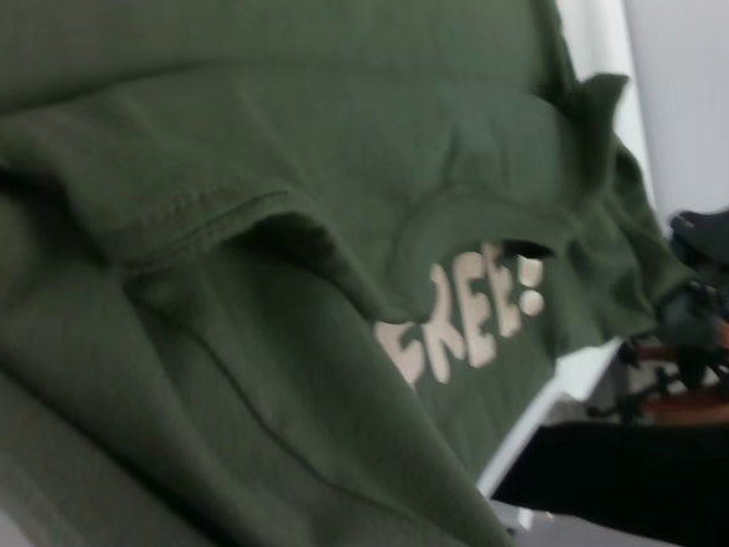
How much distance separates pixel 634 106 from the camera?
0.828m

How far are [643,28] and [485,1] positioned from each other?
0.439 meters

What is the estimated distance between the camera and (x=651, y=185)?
0.841 meters

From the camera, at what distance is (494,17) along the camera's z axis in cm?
46.0

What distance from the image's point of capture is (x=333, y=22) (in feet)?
1.001

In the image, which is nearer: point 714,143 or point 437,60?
point 437,60

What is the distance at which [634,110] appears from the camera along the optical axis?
0.827 m

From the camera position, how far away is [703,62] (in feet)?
2.624

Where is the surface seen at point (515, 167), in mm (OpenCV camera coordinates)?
(89, -62, 455)

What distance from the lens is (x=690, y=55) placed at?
2.635ft

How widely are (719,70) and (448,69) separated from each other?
52.0 centimetres

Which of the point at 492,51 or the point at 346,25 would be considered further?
the point at 492,51

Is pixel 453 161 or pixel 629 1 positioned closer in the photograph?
pixel 453 161

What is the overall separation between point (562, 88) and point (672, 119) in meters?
0.311

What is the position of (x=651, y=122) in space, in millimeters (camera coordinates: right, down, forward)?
(308, -163, 835)

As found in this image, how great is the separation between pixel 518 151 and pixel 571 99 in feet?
0.490

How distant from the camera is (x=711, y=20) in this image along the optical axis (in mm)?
786
